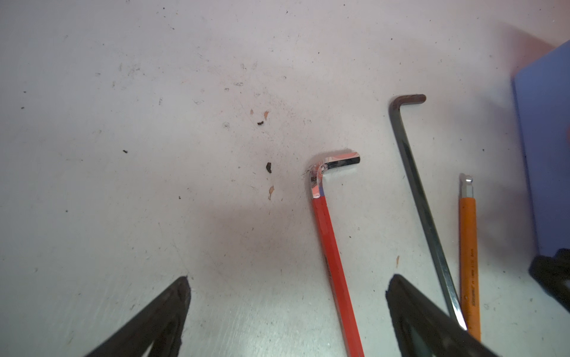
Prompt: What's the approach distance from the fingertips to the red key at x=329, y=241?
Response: 5.5 cm.

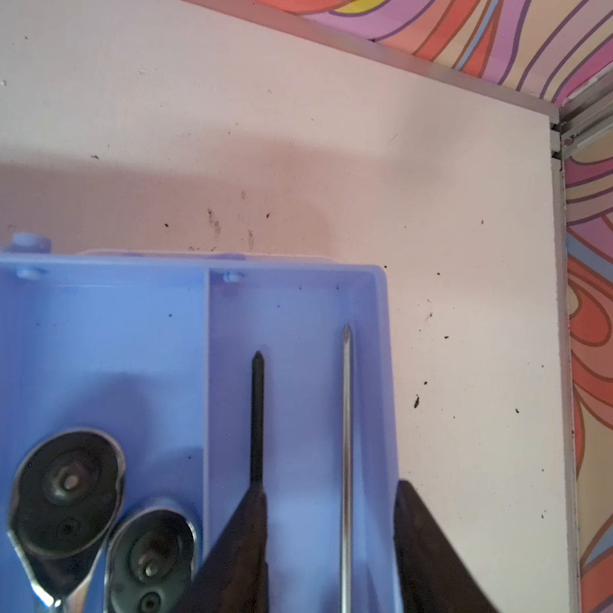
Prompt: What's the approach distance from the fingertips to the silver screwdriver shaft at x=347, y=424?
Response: 3.8 cm.

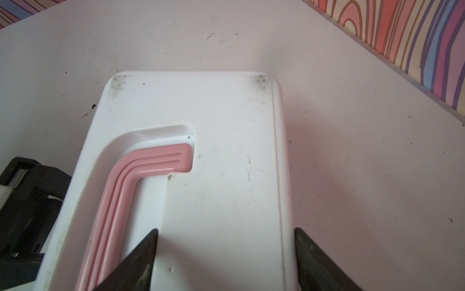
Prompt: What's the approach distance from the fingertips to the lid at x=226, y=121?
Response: 3.8 cm.

